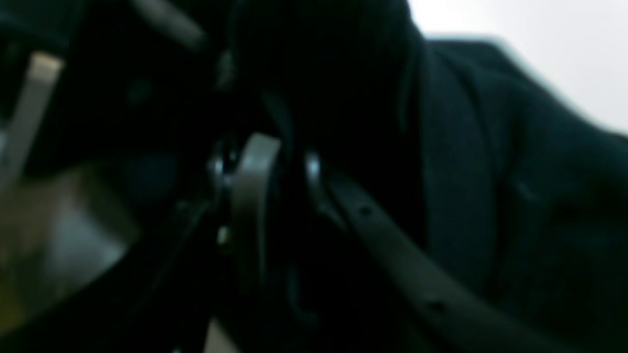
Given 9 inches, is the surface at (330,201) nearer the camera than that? yes
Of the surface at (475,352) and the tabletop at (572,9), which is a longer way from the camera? tabletop at (572,9)
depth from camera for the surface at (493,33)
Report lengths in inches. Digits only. 7.6
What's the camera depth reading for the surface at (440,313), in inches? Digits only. 2.2
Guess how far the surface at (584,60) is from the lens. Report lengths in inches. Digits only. 7.5
